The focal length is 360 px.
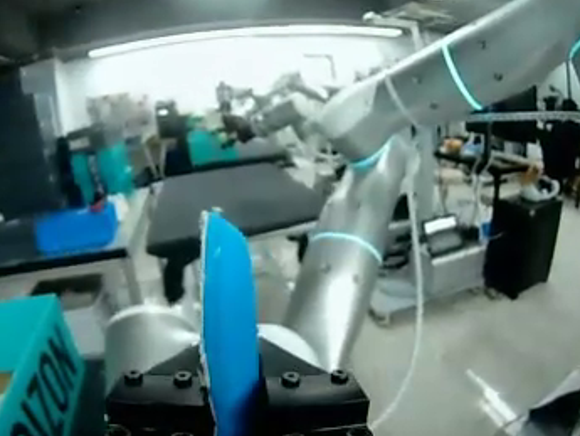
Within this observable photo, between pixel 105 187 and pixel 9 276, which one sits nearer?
pixel 9 276

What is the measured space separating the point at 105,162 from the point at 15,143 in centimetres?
48.0

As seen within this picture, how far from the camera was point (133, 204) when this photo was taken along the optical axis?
1.668m

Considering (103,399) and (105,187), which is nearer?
(103,399)

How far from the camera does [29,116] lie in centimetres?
123.0

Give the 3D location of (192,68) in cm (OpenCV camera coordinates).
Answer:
(-136.6, -219.4, 472.5)

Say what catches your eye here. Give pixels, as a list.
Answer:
- insole (229, 340)

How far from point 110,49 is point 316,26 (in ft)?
10.154

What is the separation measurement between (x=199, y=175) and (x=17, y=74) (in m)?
1.244

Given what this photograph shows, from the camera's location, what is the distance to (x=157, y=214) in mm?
1414

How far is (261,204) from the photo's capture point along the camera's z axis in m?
1.441

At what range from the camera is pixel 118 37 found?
13.846 feet

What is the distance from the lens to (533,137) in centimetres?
164.0

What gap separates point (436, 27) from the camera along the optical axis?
487.4 cm

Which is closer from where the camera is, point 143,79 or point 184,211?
point 184,211

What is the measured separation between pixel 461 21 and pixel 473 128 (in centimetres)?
374.5

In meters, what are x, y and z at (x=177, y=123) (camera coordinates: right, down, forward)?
(-1.404, -1.203, 4.242)

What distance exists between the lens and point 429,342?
1.591m
